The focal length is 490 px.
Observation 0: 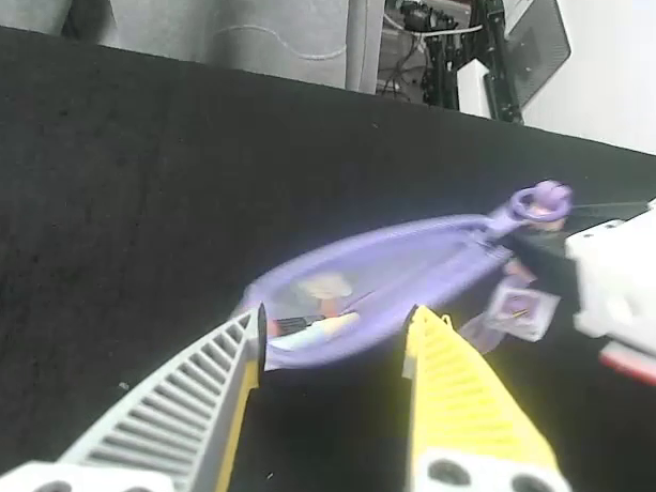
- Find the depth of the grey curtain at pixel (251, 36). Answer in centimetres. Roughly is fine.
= 64
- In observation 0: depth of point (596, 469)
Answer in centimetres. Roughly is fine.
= 39
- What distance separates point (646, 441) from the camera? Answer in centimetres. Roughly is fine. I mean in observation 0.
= 41
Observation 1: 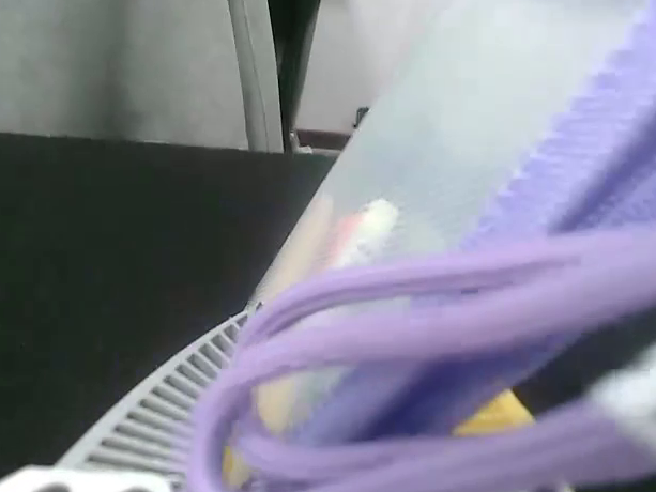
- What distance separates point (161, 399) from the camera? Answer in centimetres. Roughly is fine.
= 9
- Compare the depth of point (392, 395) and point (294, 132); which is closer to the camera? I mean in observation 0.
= point (392, 395)
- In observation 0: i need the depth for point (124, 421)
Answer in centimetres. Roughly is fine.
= 9
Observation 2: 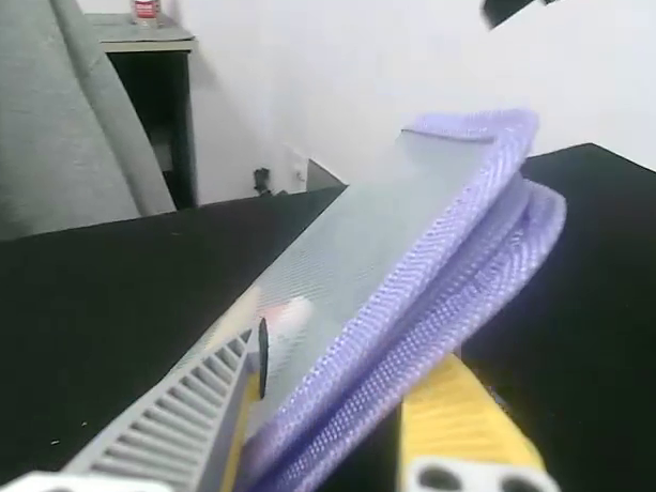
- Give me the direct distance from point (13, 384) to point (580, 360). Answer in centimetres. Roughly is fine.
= 36
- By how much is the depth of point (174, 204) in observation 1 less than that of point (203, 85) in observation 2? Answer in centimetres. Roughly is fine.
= 110
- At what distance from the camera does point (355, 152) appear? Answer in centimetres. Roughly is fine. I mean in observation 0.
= 49
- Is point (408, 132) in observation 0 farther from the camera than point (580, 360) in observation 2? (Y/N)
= Y
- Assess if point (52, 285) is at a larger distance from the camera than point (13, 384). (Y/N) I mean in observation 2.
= Y
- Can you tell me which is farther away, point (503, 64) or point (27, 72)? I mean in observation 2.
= point (503, 64)
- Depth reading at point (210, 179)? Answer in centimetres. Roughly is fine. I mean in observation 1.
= 41
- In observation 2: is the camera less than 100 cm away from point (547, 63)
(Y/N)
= Y
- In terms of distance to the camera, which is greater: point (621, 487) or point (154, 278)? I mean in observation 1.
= point (154, 278)
